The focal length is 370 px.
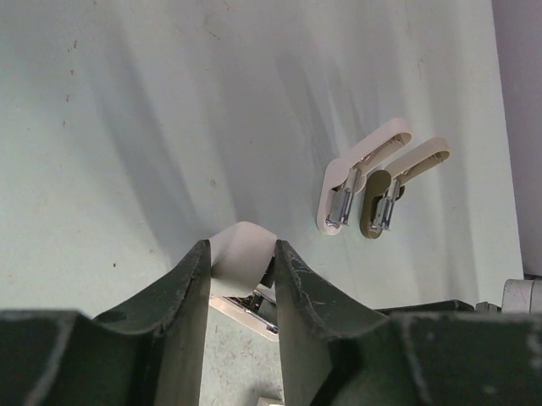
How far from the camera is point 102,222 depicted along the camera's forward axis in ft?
0.68

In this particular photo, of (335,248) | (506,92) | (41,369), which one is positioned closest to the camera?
(41,369)

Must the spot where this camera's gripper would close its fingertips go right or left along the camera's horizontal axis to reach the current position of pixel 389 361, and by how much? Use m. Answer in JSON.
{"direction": "right", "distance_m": 0.023}

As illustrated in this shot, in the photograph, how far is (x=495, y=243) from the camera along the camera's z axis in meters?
0.57

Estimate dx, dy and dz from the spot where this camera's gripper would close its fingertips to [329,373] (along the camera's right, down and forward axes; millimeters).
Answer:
(20, 8, -94)

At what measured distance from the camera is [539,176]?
0.65 m

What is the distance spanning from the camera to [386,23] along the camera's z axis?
0.40 meters

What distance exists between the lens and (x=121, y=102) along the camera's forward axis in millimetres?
215

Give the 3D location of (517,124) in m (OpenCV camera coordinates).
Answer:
(0.426, -0.136, 0.651)

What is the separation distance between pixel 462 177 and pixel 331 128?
26.6 cm

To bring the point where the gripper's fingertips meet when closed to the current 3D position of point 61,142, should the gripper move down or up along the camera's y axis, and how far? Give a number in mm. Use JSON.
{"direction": "up", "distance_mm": 52}

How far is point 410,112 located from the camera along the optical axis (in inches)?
16.66

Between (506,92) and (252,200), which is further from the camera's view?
(506,92)

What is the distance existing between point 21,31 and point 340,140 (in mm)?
255

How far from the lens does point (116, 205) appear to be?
0.21 metres

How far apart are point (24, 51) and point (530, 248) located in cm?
80.6

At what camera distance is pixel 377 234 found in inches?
14.44

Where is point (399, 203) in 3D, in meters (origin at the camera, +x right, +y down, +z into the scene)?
(0.139, 0.000, 0.406)

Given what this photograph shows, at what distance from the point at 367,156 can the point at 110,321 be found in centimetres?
27.1

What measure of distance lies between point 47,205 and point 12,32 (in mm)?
91

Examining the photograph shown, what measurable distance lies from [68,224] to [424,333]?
20.6 centimetres

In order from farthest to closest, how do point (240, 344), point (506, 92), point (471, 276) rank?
point (506, 92)
point (471, 276)
point (240, 344)

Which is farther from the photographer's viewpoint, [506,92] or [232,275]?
[506,92]

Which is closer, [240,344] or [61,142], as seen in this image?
[61,142]

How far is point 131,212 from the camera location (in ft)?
0.72

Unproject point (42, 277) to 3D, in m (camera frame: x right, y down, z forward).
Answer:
(-0.123, 0.040, 0.187)

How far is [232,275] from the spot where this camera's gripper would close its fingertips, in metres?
0.01
